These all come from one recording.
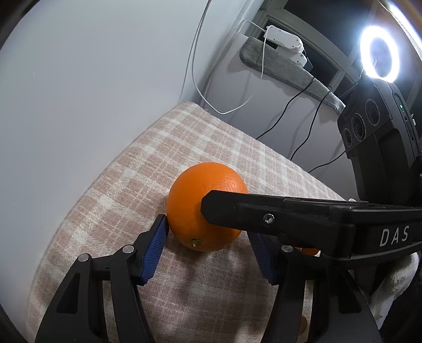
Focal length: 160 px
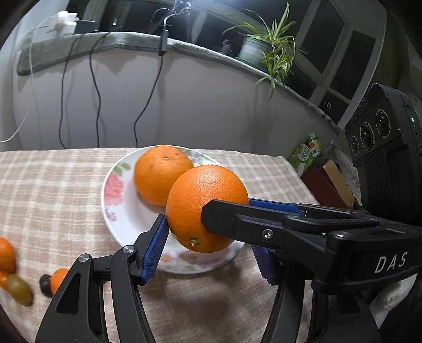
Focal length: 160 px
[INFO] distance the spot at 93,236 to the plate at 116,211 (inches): 1.8
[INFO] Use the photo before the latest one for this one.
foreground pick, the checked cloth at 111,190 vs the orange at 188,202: orange
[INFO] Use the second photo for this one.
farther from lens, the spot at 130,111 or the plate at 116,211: spot at 130,111
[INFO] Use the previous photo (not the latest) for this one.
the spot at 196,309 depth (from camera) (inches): 3.6
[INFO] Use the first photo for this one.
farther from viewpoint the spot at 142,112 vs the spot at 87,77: spot at 142,112
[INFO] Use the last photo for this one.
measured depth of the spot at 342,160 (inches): 33.7
